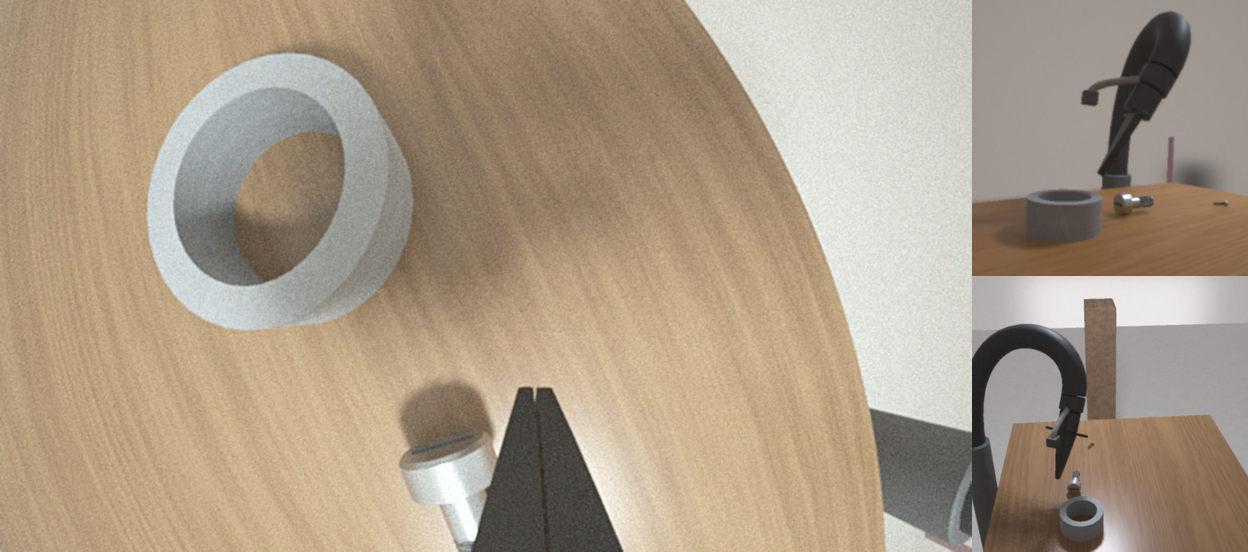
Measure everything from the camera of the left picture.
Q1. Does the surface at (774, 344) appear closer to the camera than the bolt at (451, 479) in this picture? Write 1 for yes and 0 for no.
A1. 0

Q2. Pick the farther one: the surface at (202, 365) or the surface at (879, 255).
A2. The surface at (879, 255), by depth.

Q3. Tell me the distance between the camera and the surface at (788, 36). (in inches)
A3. Depth: 45.6 inches.

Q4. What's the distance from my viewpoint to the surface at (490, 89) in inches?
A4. I'd say 7.6 inches.

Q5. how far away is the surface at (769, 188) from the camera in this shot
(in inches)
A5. Depth: 7.4 inches.

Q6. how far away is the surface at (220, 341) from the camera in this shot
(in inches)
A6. Roughly 7.3 inches from the viewpoint.

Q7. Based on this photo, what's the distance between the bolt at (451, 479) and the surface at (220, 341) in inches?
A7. Somewhere around 5.1 inches.

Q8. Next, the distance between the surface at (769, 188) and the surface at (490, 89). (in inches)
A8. My estimate is 5.8 inches.

